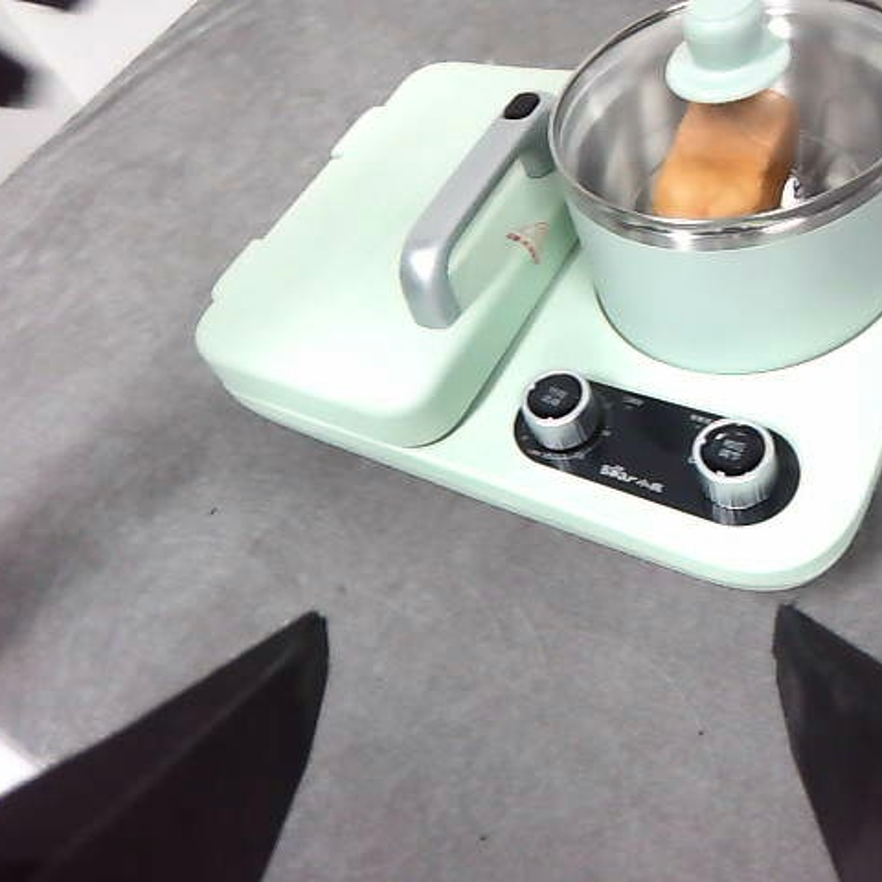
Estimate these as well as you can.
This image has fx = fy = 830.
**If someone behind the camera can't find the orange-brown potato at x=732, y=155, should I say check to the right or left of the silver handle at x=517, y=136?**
right

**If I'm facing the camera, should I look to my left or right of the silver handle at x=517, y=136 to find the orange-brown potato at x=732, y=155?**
left

